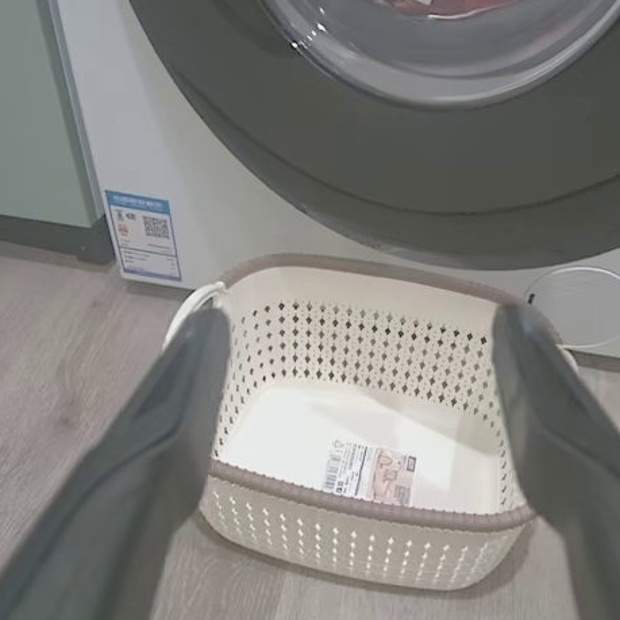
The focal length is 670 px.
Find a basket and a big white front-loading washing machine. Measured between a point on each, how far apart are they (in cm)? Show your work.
Basket: at (359, 476), depth ≈ 62.5 cm
Big white front-loading washing machine: at (468, 10), depth ≈ 57.7 cm
Difference across the image ≈ 42.9 cm
Depth difference = 62.5 − 57.7 = 4.8 cm
Distance = √(difference across the image² + depth difference²) = √(42.9² + 4.8²) = 43.2 cm
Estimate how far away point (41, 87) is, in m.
0.629
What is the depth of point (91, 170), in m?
0.709
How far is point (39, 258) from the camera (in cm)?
83.7
